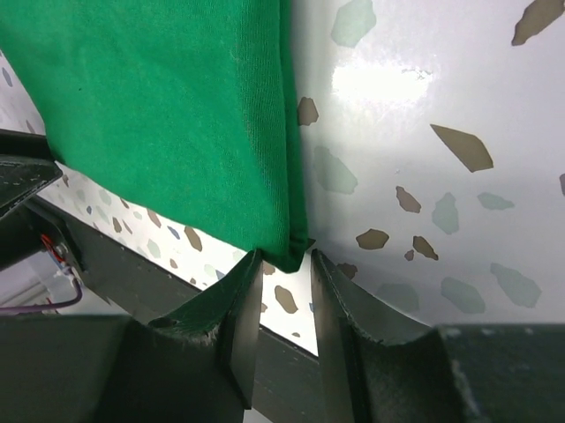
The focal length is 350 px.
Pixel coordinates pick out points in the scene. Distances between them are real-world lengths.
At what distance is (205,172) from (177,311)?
7.6 centimetres

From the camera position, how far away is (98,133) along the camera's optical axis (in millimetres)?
186

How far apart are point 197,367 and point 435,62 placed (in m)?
0.086

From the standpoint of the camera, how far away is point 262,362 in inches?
9.22

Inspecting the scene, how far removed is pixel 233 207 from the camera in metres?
0.146

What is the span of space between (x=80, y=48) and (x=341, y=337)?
0.566ft

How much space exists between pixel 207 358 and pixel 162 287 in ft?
0.826

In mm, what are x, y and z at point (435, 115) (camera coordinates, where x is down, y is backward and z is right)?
(-27, -92, 39)

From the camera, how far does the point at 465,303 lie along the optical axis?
0.380 ft

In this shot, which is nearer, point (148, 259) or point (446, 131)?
point (446, 131)

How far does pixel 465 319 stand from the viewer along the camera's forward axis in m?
0.119

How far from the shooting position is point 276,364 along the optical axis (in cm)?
22.3

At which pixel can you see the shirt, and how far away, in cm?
(168, 115), 14.5 cm

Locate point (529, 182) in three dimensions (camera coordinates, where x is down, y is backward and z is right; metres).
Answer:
(-0.009, -0.086, 0.060)

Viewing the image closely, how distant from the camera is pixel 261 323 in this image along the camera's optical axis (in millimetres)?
214

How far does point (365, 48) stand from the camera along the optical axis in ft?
0.309

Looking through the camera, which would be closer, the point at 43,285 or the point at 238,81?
the point at 238,81

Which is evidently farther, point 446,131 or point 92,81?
point 92,81
